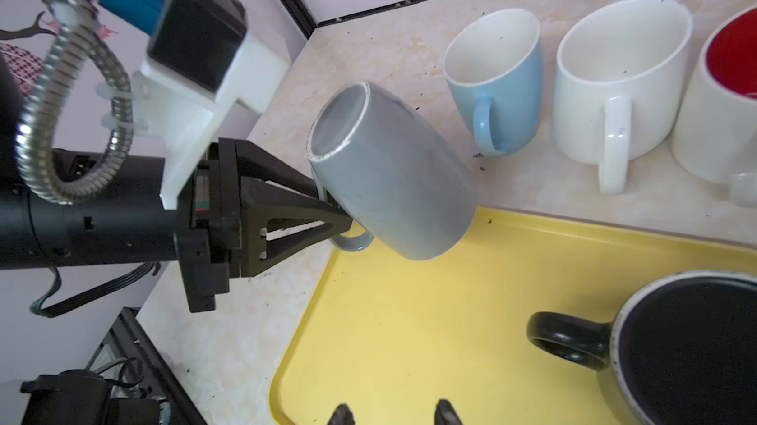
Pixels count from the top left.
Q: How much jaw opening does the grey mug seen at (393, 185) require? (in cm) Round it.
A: Best guess: 9 centimetres.
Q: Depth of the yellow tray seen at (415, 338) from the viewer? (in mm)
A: Somewhere near 299 millimetres.
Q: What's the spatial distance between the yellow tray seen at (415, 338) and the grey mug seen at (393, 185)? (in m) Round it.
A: Just about 0.17 metres.
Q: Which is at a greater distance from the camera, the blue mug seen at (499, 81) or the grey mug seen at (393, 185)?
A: My answer is the blue mug.
